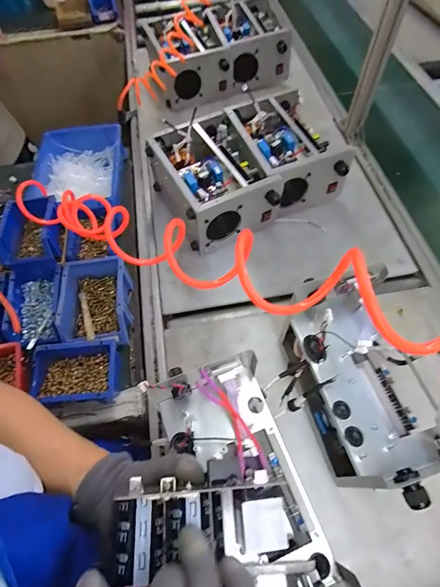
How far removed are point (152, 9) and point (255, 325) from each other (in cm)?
169.3

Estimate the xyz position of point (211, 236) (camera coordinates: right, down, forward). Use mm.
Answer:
(-19, -129, 756)

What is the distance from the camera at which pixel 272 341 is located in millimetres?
673

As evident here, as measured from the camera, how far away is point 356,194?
2.794 feet

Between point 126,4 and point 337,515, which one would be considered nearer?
point 337,515

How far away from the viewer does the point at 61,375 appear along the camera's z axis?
61.1 centimetres

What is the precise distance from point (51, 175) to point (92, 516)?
31.64 inches

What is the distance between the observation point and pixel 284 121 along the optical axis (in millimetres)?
815

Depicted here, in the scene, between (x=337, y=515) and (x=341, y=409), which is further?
(x=337, y=515)

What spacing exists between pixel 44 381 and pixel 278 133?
74.0 cm

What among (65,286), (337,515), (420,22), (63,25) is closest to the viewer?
(337,515)

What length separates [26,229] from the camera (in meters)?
0.74

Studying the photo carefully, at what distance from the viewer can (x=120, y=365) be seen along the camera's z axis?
62.4 cm

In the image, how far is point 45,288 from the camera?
0.70 meters

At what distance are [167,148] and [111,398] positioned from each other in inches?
23.01

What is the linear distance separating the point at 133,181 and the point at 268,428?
0.77 m

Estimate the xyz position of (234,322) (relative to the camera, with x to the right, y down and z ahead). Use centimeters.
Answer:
(3.1, 6.3, 71.6)

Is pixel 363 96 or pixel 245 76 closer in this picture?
pixel 363 96

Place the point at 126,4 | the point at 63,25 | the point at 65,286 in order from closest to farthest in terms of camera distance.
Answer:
the point at 65,286 < the point at 63,25 < the point at 126,4

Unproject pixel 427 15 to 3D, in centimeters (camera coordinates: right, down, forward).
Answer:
(73.8, -99.2, 118.6)

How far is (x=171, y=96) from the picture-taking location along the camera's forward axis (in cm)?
103.7

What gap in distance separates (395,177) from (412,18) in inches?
29.04

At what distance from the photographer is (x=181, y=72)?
98.3 cm
